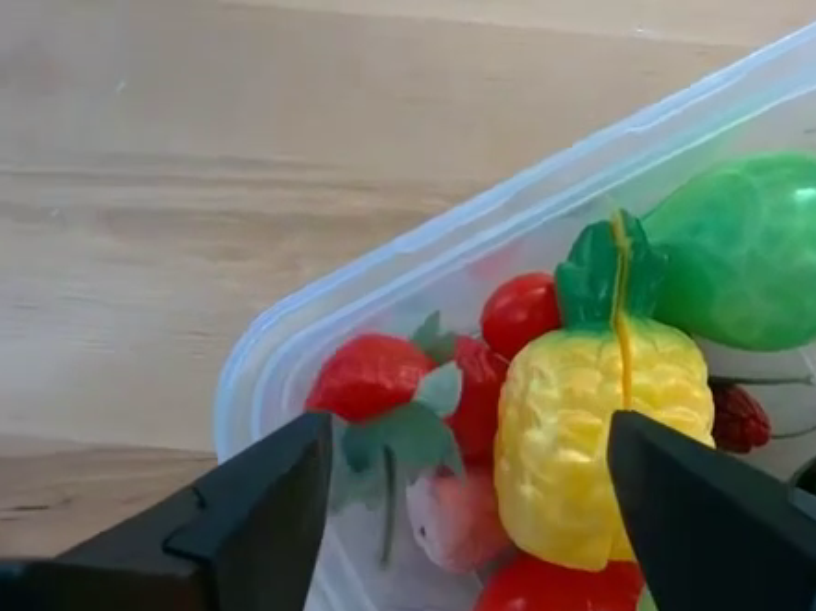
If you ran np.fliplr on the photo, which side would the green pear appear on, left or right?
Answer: left
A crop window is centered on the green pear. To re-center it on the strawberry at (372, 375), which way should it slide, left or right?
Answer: left
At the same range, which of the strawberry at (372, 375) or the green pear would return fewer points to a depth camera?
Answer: the strawberry
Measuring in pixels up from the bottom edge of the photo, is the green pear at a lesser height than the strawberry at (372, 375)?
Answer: no
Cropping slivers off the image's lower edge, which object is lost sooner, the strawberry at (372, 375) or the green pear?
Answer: the strawberry
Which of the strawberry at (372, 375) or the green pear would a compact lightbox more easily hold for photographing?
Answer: the strawberry
